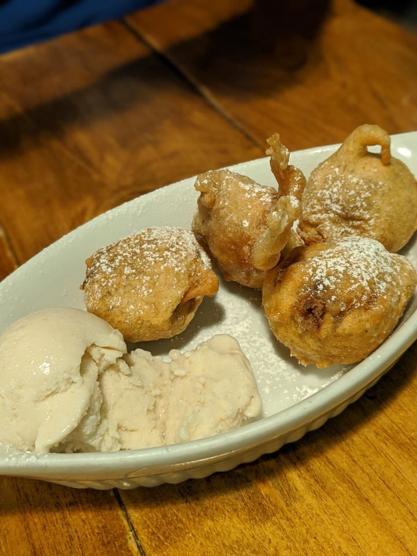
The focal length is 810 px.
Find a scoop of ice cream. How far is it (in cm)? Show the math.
Location: (172, 397)
Edges: (58, 447), (252, 375)
Size in the image = sqrt((252 - 58)^2 + (447 - 375)^2) = 207 px
True size: about 7.0 cm
Distance = focal length * true size / size in the image = 810 * 7.0 / 207 = 27.4 cm
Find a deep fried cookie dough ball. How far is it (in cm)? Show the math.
Location: (249, 217)
Edges: (223, 275), (278, 135)
Size in the image = sqrt((278 - 223)^2 + (275 - 135)^2) = 150 px
True size: about 5.4 cm
Distance = focal length * true size / size in the image = 810 * 5.4 / 150 = 29.2 cm
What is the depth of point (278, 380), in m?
0.29
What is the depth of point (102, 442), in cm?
26.1
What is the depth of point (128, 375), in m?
0.28
